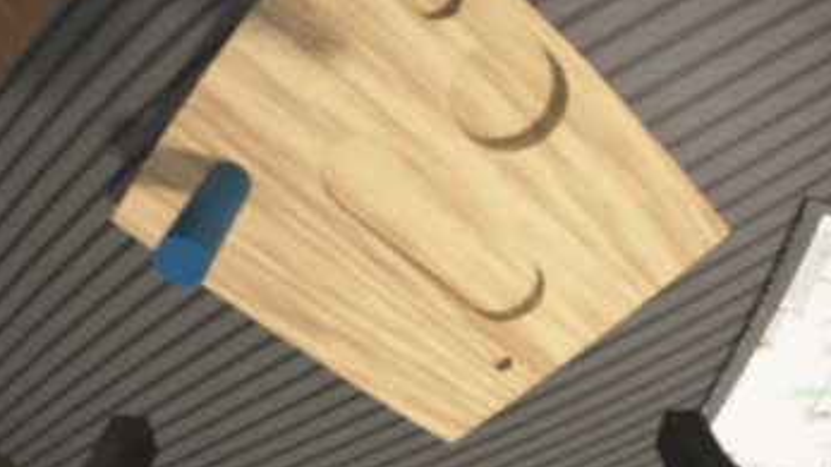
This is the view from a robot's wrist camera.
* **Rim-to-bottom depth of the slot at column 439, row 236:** 0.007 m
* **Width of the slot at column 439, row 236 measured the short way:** 0.037 m
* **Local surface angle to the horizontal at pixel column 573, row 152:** 0°
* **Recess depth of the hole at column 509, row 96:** 0.010 m
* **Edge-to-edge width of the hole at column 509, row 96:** 0.046 m
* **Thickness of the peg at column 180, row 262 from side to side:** 0.020 m
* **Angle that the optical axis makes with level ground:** 60°
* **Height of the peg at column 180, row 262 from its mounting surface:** 0.060 m
